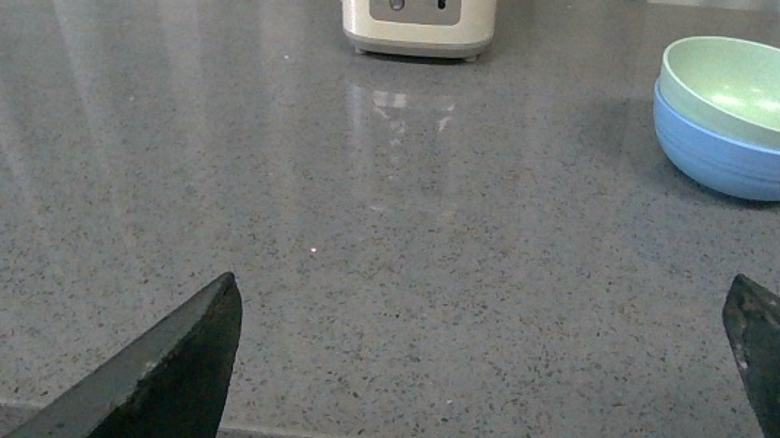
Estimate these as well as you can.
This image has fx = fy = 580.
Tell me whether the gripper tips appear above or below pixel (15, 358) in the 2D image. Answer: Above.
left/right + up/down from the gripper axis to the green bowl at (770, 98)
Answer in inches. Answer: Right 10.0 in and down 3.9 in.
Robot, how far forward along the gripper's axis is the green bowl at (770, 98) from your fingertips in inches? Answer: Roughly 12.9 in.
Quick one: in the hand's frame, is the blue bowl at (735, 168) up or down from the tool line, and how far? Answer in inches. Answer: Down 4.3 in.
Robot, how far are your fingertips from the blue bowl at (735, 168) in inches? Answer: Roughly 12.6 in.
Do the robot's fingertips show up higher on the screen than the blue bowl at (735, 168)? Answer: No.
